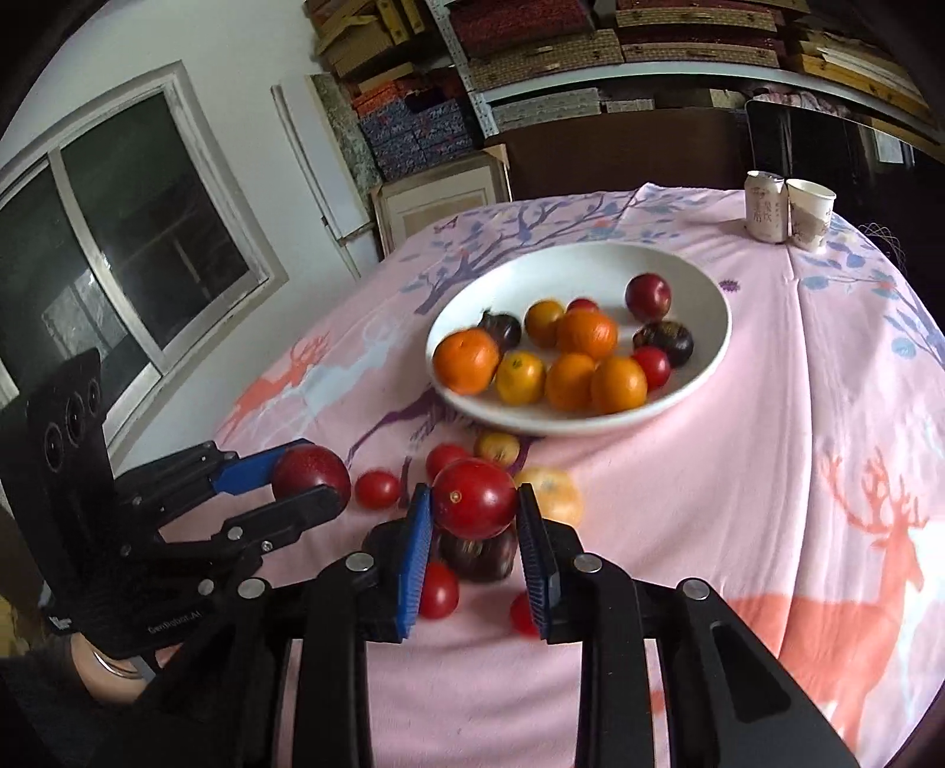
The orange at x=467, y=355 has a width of 45 mm.
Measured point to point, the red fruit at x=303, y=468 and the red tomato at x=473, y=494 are 88 mm apart.
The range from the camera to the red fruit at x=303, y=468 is 155 mm.
